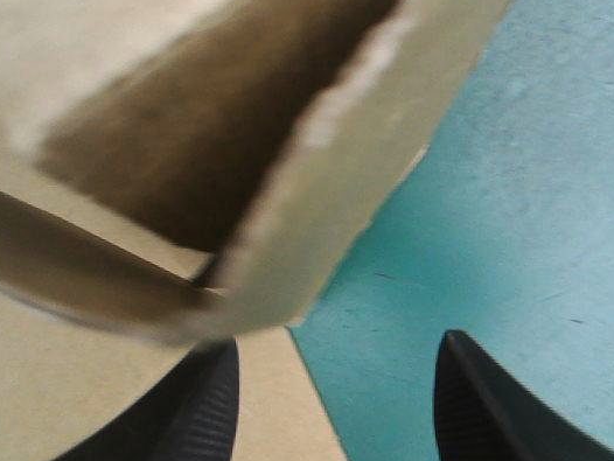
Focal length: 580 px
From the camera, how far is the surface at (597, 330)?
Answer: 24.1 cm.
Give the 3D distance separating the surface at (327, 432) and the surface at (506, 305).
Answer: 10.0 cm.
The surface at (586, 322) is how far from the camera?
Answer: 24.2 cm.
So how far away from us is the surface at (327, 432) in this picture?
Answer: 26.8 cm.
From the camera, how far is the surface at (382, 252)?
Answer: 26.0 cm.
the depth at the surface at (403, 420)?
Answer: 26.1 cm.
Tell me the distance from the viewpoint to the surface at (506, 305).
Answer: 24.9 cm.
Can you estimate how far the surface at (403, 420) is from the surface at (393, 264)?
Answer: 7.0 cm.
